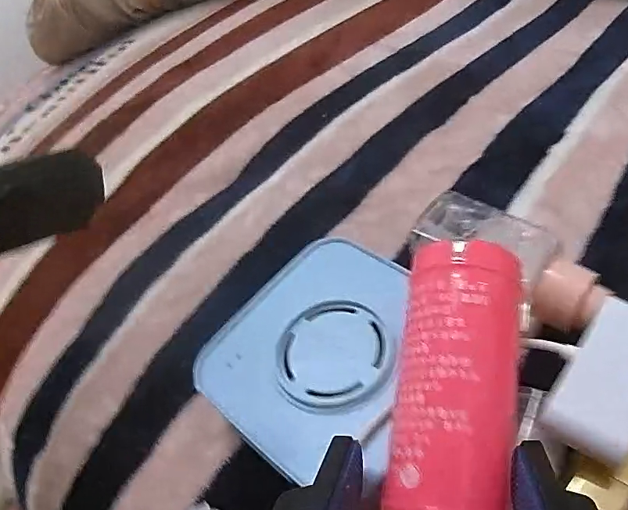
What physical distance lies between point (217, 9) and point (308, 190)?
1.784 feet

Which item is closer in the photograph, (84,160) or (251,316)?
(84,160)

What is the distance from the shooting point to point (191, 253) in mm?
257

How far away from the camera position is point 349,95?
328mm

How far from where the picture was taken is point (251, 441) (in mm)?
147

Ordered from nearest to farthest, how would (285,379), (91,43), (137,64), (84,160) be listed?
(84,160) → (285,379) → (137,64) → (91,43)

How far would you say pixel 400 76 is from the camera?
0.330 m

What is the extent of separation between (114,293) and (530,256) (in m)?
0.217

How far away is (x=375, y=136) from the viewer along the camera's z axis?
27.8 cm

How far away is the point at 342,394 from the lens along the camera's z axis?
0.479ft

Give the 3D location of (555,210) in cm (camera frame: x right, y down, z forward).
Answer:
(10.7, -2.3, 19.8)

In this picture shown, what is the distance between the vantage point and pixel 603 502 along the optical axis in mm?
101

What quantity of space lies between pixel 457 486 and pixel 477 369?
29 millimetres

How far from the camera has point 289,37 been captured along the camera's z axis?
45.6 centimetres

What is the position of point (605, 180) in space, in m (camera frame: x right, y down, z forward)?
(0.138, -0.041, 0.202)

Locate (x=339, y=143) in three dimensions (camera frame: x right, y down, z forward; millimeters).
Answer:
(13, -67, 285)

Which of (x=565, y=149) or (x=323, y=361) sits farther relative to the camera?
(x=565, y=149)

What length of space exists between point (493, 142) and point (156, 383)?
0.208 meters

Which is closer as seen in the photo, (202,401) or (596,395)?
(596,395)

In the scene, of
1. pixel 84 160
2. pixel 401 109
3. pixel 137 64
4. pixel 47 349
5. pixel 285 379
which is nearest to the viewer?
pixel 84 160

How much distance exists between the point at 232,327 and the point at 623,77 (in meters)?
0.295

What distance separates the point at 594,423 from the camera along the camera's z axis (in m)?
0.105

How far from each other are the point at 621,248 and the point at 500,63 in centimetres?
19.4
